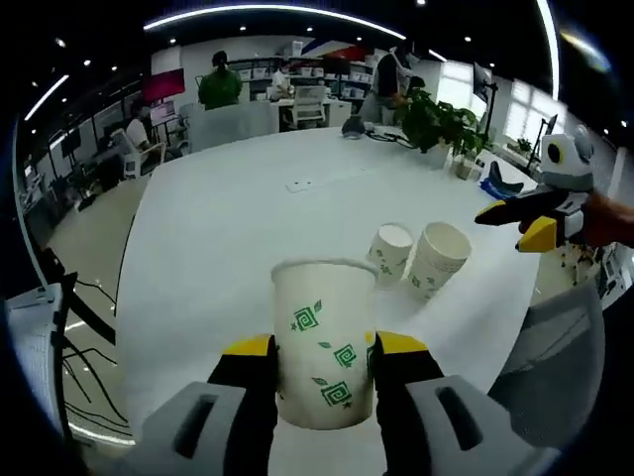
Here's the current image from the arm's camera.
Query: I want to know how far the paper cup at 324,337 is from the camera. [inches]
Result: 3.2
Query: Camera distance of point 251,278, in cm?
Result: 32.0
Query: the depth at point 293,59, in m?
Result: 3.504
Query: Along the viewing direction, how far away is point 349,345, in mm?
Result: 83
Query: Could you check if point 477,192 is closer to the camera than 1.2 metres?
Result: Yes.
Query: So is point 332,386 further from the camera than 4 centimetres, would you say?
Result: Yes.
